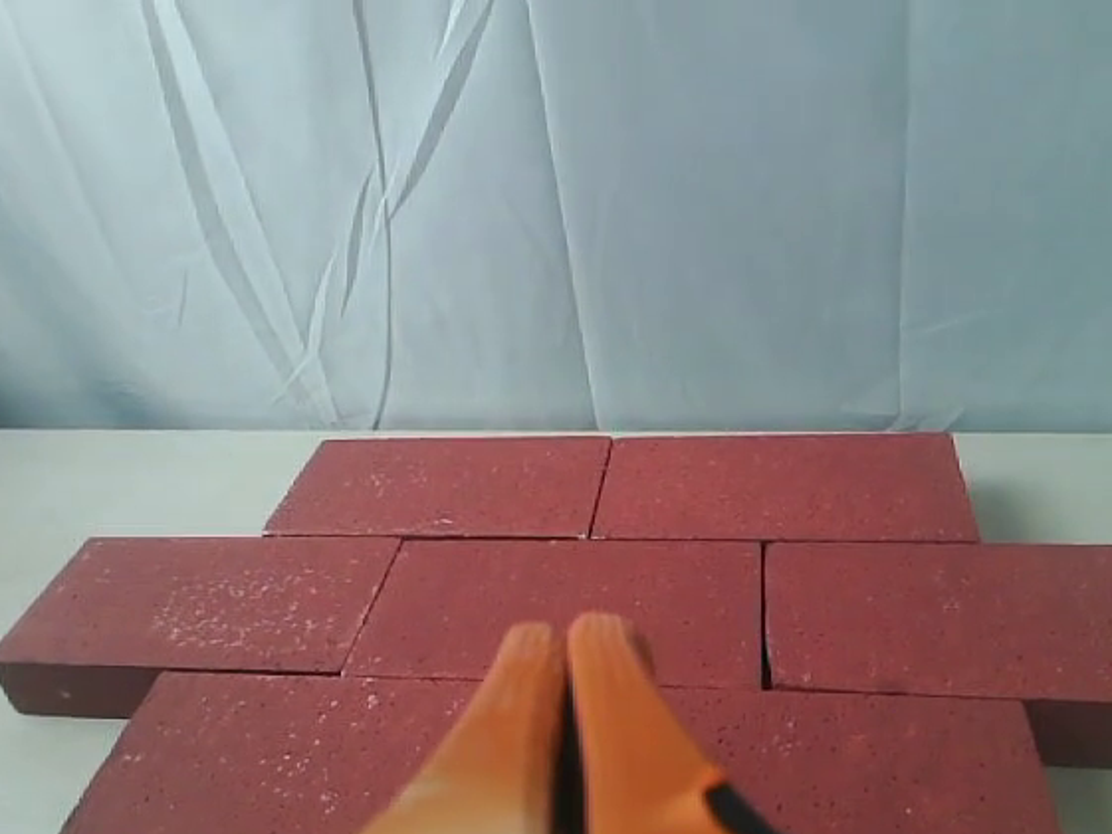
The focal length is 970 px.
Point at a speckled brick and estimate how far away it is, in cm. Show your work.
Position in the image: (532, 486)
Edges: (292, 486), (597, 486)
Span in pixels = 597 − 292 = 305 px
True span ≈ 23.1 cm
Distance from the camera = focal length × true span ÷ span in pixels = 970 × 23.1 ÷ 305 = 73.5 cm
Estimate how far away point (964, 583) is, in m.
0.555
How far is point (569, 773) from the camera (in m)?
0.100
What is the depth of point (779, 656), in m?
0.529
